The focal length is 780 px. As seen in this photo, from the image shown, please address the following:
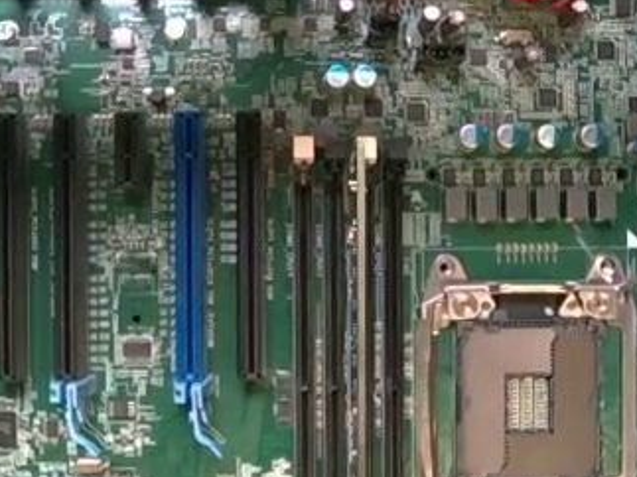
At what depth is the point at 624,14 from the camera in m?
0.274

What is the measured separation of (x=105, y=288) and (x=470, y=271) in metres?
0.127

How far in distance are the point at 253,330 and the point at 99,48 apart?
111 millimetres

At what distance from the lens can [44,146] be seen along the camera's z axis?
0.266 meters

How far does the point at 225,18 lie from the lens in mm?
270

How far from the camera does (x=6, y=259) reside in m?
0.258

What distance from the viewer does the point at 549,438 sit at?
27.0 cm

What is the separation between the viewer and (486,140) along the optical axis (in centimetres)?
27.2

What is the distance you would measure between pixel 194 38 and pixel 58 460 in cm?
15.4

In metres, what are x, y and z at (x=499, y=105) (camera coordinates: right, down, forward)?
(0.063, -0.046, 0.273)

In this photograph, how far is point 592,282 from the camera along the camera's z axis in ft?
0.889

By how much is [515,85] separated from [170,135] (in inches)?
4.78

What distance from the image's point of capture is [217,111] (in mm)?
269

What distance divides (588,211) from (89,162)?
173mm

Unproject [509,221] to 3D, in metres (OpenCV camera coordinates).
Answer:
(0.066, -0.006, 0.271)

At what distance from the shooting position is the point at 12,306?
257 mm

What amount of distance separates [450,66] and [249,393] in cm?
13.3

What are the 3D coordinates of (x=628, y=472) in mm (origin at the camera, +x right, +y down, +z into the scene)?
(108, 82, 272)
